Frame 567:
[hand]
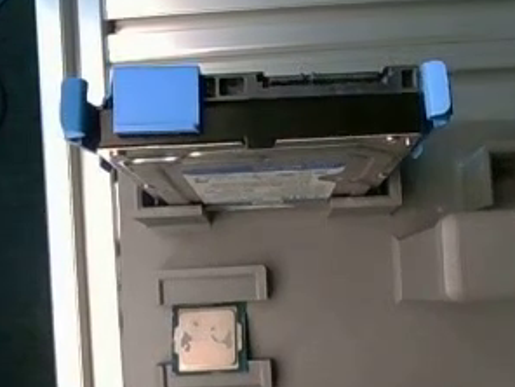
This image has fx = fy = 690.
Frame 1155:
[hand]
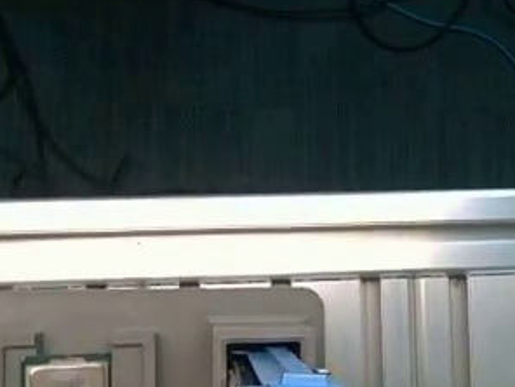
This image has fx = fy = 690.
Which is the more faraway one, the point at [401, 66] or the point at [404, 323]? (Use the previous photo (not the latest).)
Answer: point at [404, 323]
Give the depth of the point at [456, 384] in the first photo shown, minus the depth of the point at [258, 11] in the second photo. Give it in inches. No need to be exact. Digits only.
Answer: -33
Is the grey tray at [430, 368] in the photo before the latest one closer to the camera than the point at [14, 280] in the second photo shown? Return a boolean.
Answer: False
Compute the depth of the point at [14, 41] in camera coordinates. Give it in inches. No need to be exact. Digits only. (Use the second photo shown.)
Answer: 46
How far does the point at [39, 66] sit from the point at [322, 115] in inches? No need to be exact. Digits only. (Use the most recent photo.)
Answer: 19
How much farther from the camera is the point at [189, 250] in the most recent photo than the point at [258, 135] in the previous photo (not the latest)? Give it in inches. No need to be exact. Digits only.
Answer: 3
